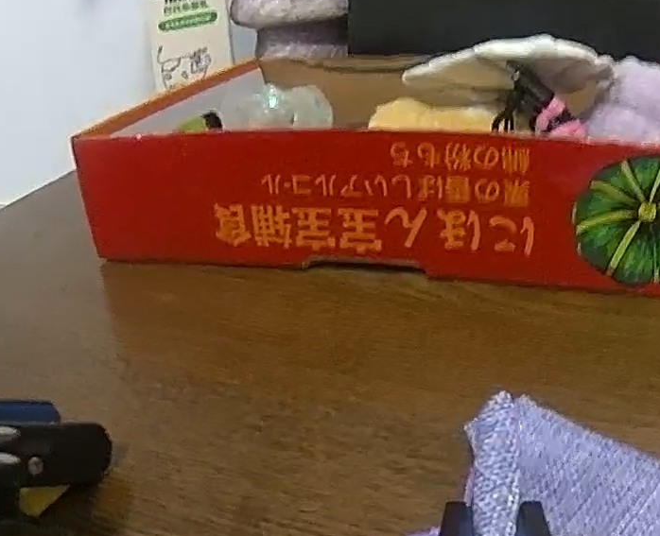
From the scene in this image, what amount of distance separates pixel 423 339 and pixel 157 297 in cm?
13.6

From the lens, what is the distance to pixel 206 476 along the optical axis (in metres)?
0.213

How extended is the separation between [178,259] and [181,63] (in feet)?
0.971

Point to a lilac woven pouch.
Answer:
(623, 505)

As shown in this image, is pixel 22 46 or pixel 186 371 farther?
pixel 22 46

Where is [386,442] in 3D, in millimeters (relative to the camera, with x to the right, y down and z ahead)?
(17, 55, 218)

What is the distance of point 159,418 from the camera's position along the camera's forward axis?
0.800ft

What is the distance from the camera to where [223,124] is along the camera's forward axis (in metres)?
0.489

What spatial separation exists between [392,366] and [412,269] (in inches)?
3.10

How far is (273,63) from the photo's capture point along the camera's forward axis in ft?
1.757

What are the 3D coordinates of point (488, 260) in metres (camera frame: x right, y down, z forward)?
(0.068, -0.004, 0.300)

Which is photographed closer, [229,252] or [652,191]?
[652,191]

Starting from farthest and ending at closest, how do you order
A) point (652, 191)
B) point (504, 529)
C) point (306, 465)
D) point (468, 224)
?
1. point (468, 224)
2. point (652, 191)
3. point (306, 465)
4. point (504, 529)

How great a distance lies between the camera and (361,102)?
524 mm

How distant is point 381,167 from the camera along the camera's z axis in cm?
29.8

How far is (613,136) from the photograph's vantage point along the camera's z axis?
1.022 ft

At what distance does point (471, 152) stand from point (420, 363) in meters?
0.089

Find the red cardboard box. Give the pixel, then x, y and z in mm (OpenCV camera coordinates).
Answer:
(396,226), at (29, -18, 309)

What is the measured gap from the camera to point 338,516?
0.191 metres
